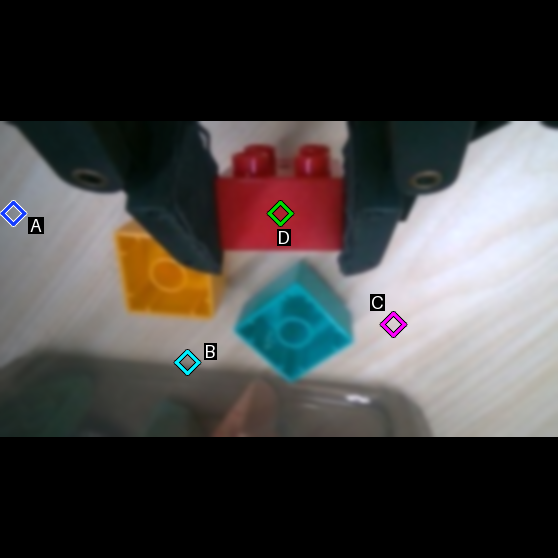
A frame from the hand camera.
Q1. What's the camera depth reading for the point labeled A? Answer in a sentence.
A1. In this image, the depth of the point labeled A is roughly 160 mm.

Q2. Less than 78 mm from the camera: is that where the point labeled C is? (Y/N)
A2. N.

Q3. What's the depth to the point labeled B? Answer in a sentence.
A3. The distance between the camera and the point labeled B comes out to 185 mm.

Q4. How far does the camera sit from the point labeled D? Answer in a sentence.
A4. In this image, the depth of the point labeled D is roughly 95 mm.

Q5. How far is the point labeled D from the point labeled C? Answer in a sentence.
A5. The real-world distance between the point labeled D and the point labeled C is approximately 92 mm.

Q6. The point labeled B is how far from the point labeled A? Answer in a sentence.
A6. The Euclidean distance from the point labeled A to the point labeled B measures 92 mm.

